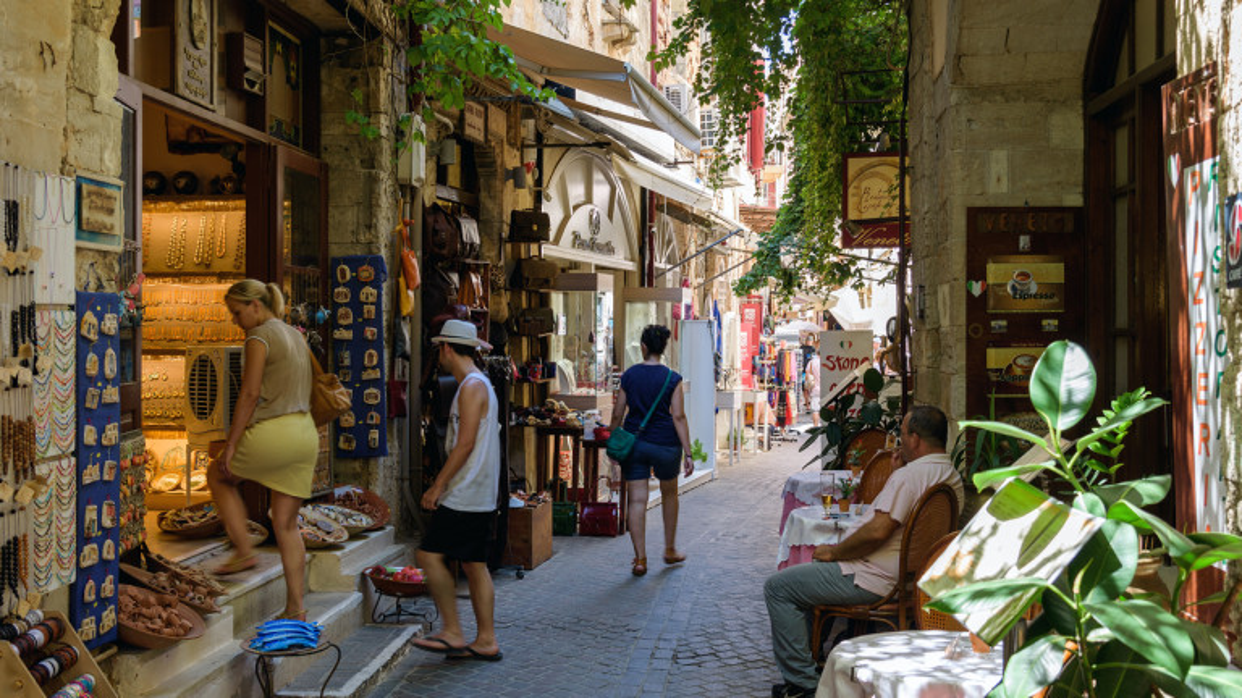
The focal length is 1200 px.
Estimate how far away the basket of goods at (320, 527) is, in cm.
731.2
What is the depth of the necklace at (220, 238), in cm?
840.6
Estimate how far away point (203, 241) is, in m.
8.398
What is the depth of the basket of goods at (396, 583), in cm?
685.5
